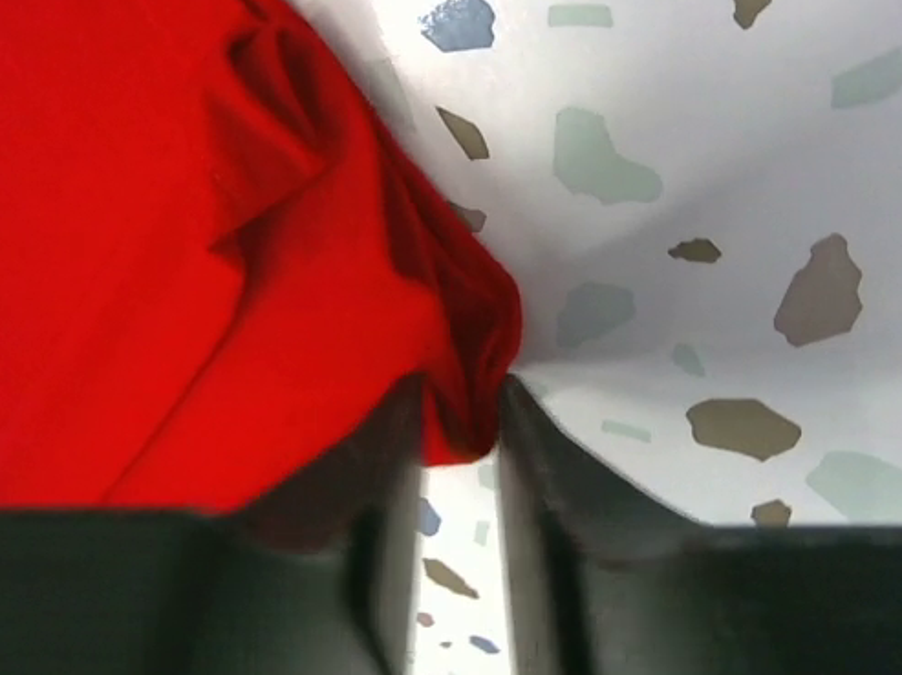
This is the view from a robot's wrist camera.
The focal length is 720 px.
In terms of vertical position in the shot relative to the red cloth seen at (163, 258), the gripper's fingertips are further down.
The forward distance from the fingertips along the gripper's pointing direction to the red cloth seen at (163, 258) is 4 cm.
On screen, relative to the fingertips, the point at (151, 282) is higher.
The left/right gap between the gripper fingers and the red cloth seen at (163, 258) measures 7 cm to the left.
